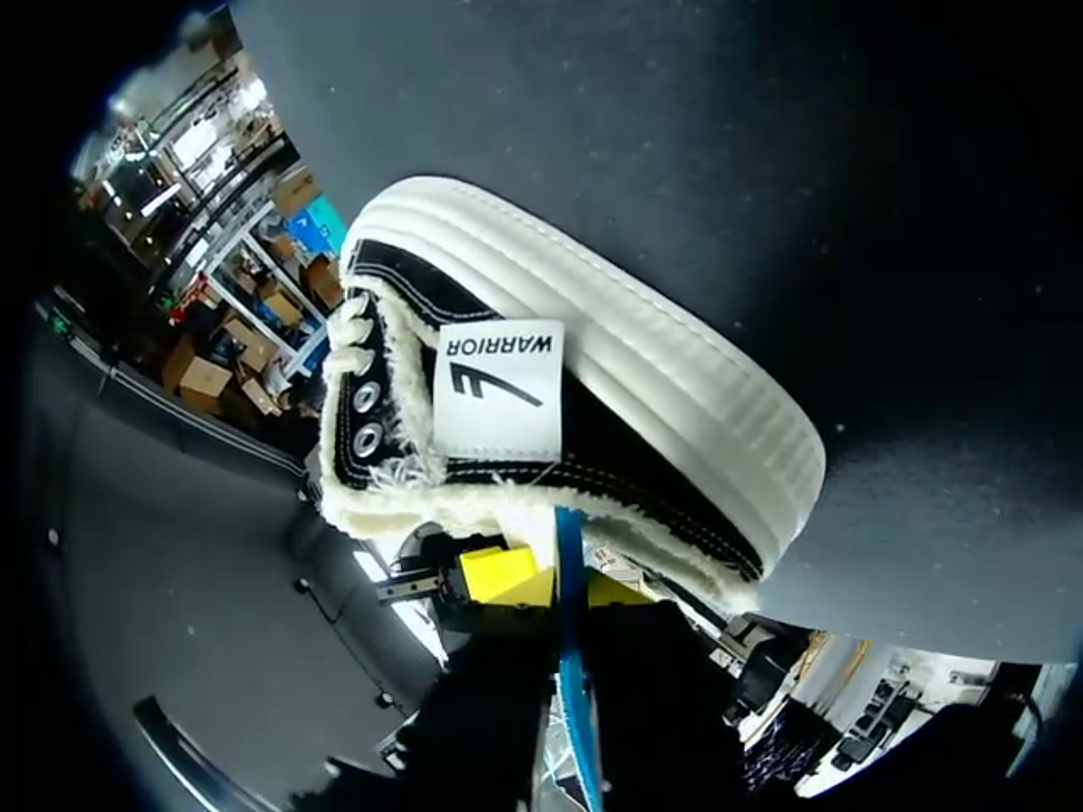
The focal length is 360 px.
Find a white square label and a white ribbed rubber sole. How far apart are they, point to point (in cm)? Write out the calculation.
White square label: pixel (498, 367), depth ≈ 9.0 cm
White ribbed rubber sole: pixel (698, 398), depth ≈ 8.2 cm
Gap across the image ≈ 5.0 cm
Depth gap = 9.0 - 8.2 = 0.8 cm
Straight-line distance = √(gap across the image² + depth gap²) = √(5.0² + 0.8²) = 5.1 cm
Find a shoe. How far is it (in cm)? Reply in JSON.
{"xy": [689, 464], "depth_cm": 8.2}
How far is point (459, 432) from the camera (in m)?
0.092
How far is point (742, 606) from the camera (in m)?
0.087
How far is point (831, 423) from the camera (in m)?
0.074
